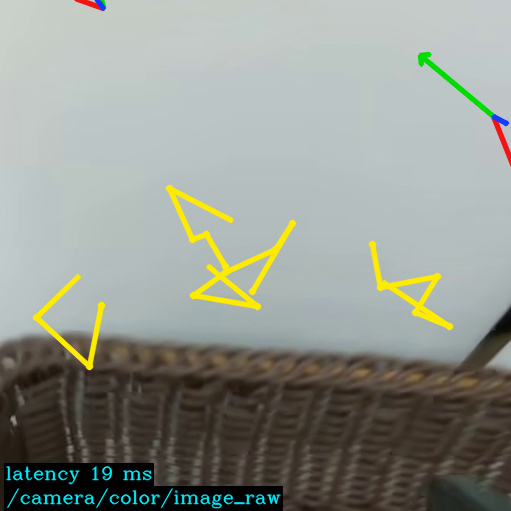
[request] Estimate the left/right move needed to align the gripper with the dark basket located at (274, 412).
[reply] 5.2 cm right.
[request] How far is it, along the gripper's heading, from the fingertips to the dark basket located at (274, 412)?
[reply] 19.9 cm.
